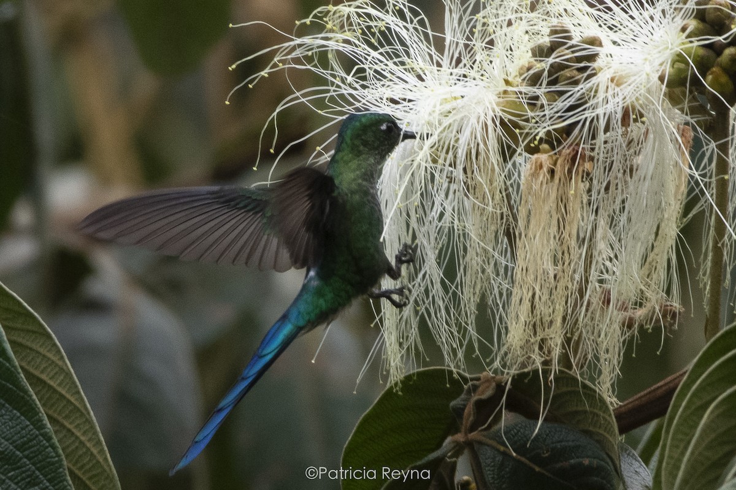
What distance separates the hummingbird at (279, 239) from the camera? Roughly 39.5 cm.
